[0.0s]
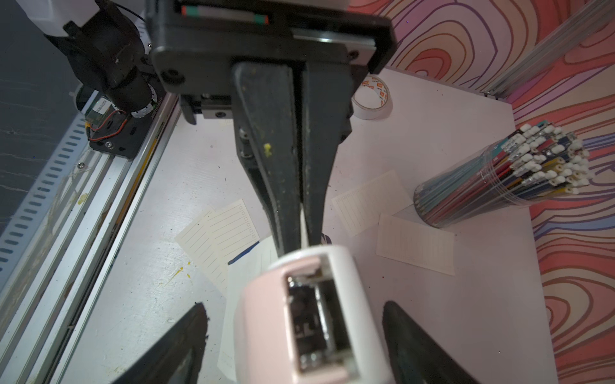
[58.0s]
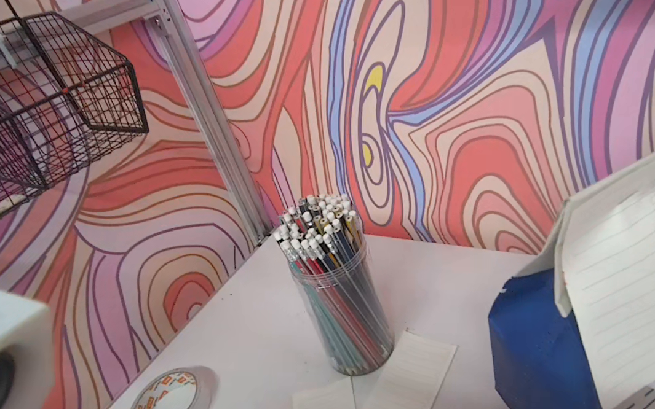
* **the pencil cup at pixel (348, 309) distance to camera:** 41.6cm.
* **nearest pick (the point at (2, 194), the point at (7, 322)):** The point at (7, 322).
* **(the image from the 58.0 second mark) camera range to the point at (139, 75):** 65.5cm.
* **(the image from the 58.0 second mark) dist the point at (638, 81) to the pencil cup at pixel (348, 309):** 36.9cm.
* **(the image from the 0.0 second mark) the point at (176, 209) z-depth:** 34.6cm.
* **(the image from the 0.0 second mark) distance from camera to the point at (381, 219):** 38.7cm.
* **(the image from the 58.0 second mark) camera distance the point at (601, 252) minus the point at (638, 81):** -20.0cm.
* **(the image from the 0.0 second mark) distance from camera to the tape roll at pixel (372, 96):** 45.7cm.
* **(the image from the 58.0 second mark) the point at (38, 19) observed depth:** 53.3cm.
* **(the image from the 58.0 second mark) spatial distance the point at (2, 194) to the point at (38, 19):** 18.6cm.
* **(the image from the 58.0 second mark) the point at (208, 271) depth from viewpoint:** 74.9cm.
